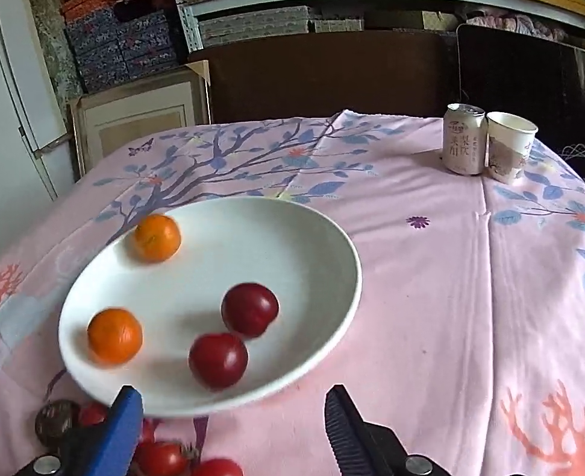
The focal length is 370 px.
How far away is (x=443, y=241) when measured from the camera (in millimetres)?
358

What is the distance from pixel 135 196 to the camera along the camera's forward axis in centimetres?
52.7

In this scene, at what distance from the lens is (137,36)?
1289 mm

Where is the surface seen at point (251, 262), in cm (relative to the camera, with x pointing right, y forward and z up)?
(-3.9, 34.9, -2.3)

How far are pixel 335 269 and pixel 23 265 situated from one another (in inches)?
16.07

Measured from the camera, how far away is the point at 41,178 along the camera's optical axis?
1.31 meters

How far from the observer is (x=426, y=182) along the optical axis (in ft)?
1.53

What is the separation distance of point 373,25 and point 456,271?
1.15 meters

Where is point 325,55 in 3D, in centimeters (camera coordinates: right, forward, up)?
(13.0, 115.1, 61.8)

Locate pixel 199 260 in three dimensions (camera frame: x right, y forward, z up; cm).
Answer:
(-9.2, 36.0, -2.2)

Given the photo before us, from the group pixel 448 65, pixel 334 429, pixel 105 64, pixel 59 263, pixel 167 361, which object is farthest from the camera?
pixel 105 64

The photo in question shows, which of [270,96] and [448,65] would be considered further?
[270,96]

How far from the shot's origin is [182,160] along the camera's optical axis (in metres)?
0.61

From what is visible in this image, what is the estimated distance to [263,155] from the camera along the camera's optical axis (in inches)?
23.17

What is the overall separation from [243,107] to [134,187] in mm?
839

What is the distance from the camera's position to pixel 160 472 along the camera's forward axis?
17.3 cm

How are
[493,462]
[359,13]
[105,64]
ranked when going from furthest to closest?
[105,64]
[359,13]
[493,462]

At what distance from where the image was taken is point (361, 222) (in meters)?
0.40

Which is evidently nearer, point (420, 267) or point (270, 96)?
point (420, 267)

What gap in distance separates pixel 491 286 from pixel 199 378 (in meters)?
0.26

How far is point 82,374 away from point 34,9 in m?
1.69

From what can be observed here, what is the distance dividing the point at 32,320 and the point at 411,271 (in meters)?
0.39

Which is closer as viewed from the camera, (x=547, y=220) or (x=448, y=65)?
(x=547, y=220)
